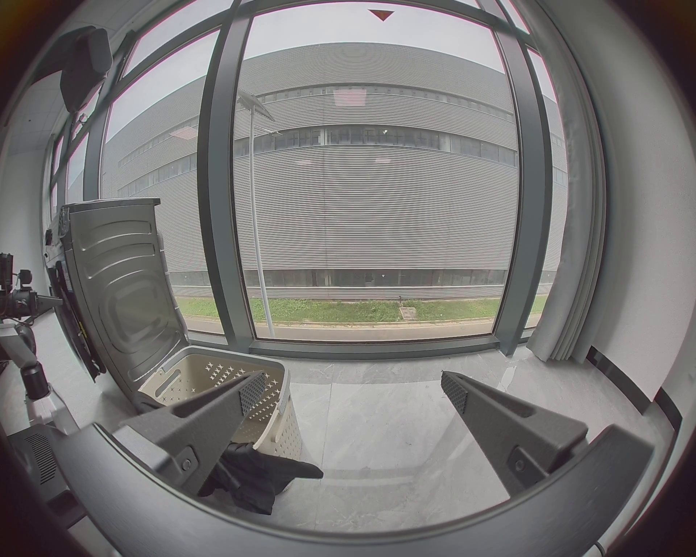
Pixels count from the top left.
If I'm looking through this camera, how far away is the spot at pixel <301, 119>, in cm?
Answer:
Around 62.0 centimeters
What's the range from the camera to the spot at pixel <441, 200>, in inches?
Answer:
Around 29.0 inches
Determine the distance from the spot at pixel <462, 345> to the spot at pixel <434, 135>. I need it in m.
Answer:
Around 1.036 meters
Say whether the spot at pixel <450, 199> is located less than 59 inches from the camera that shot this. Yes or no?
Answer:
Yes
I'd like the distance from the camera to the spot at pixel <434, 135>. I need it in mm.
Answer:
Around 640 millimeters
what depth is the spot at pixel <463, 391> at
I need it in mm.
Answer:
Around 77 millimeters
